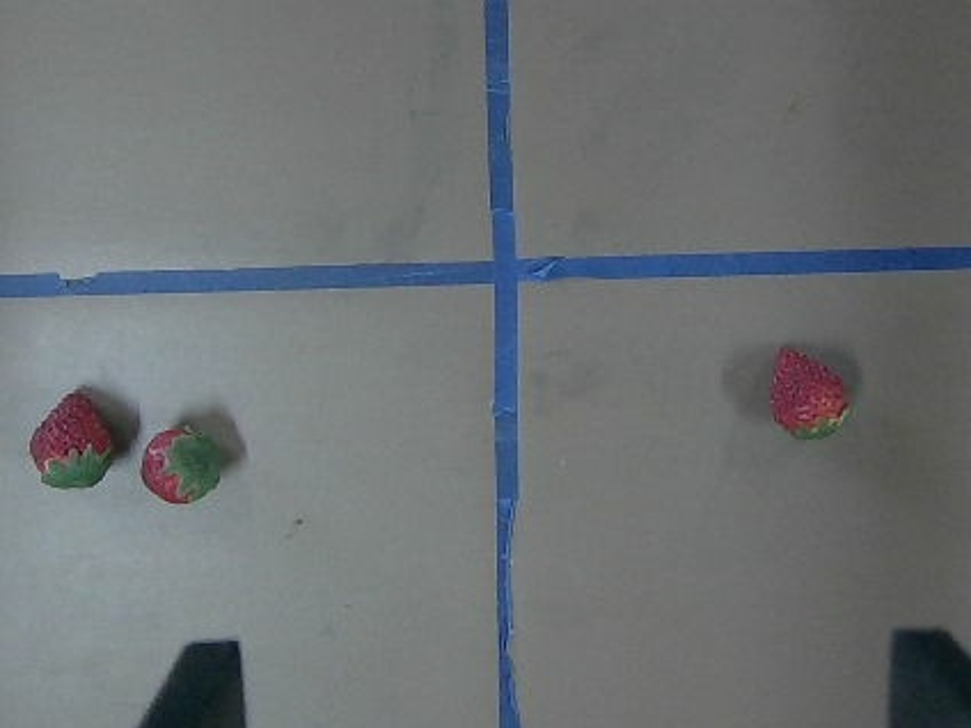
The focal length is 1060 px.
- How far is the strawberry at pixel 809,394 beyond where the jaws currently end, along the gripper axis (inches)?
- 10.9 in
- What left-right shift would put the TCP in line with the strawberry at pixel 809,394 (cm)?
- 12.1 cm right
